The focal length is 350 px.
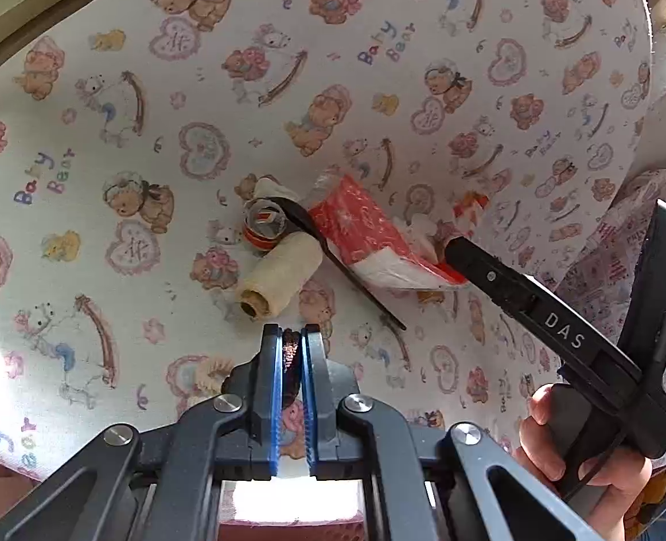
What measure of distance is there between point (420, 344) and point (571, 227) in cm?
27.5

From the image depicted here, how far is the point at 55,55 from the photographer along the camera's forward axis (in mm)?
109

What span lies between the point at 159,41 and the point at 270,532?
0.797ft

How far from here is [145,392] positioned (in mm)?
123

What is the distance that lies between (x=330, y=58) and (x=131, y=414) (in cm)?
20.5

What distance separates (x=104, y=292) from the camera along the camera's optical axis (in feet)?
0.418

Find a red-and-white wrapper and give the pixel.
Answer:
(370, 233)

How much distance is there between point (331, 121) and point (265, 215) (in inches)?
2.97

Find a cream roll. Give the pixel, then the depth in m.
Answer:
(279, 276), 0.163 m

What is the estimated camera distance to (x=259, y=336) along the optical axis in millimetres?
166

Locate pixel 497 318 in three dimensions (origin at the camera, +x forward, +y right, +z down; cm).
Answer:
(31.4, 16.0, 4.9)

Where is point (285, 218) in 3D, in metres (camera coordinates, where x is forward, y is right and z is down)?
(0.184, -0.025, -0.027)

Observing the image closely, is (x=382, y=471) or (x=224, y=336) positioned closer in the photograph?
(x=382, y=471)

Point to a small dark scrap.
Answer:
(290, 365)

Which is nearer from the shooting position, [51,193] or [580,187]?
[51,193]

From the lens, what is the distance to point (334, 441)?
0.234 feet

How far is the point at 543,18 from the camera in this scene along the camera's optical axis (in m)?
0.161

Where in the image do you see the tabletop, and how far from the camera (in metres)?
[61,147], 0.132 metres

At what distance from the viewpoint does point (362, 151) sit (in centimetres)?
22.6

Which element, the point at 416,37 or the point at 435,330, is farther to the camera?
the point at 435,330

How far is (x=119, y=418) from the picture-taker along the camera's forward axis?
11.1 cm
